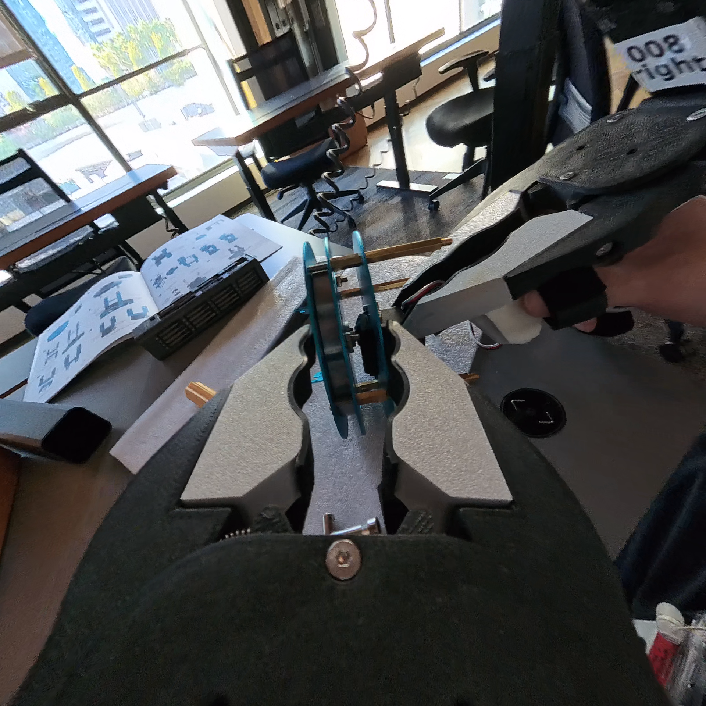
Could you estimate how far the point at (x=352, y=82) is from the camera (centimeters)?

130 cm

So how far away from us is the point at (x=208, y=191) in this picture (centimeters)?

288 cm

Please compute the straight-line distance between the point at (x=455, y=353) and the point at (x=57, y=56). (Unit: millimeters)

3692 mm

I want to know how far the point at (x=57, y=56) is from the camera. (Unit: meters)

2.18 m

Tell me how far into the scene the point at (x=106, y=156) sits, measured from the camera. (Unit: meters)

2.55 m

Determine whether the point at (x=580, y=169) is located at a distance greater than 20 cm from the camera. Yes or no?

No

